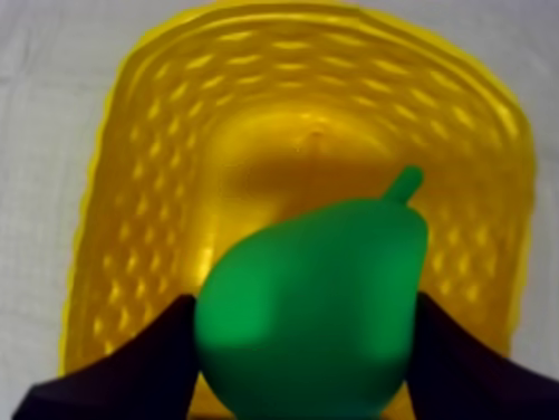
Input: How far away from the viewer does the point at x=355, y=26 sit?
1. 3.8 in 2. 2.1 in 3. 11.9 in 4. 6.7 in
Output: 4
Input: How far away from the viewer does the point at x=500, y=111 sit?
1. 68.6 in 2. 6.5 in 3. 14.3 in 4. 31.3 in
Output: 2
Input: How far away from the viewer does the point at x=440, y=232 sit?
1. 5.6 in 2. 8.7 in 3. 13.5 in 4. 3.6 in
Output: 2
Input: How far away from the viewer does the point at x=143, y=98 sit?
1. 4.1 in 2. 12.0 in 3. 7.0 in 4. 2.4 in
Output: 3
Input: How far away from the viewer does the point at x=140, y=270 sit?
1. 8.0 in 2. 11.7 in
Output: 1
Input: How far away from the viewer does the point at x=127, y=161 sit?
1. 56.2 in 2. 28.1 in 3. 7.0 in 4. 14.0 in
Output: 3
